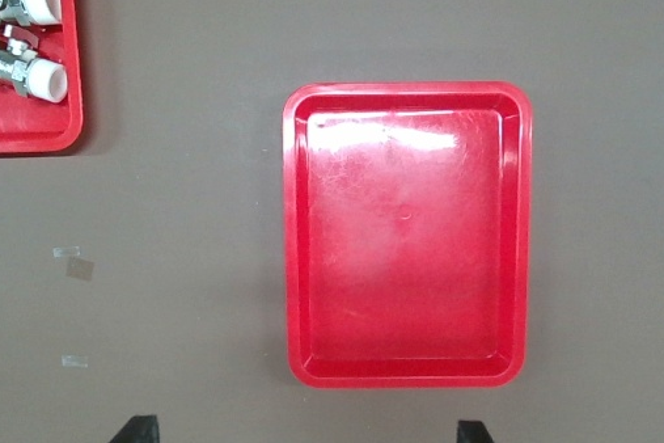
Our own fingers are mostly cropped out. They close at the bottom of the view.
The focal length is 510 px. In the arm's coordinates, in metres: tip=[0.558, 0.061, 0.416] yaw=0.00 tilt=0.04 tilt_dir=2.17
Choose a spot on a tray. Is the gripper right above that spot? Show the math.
Tray: at (409, 174)
Where the gripper would land: (342, 268)
Error right in the picture ≈ 0.076 m
Error up in the picture ≈ 0.105 m
Picture right, in the arm's axes = (cos(yaw), sin(yaw)) = (cos(0.00), sin(0.00)) = (1.000, 0.000)
Picture up, in the arm's axes = (-sin(yaw), cos(yaw)) = (0.000, 1.000)
Move = error right · picture right + error up · picture up = 0.076 · (1.000, 0.000) + 0.105 · (0.000, 1.000) = (0.076, 0.105) m
Target = tip + move = (0.558, 0.061) + (0.076, 0.105) = (0.634, 0.166) m
Distance to move = √(0.076² + 0.105²) = 0.130 m
Lined up (within 0.02 m)? 0.130 ≥ 0.02, so no
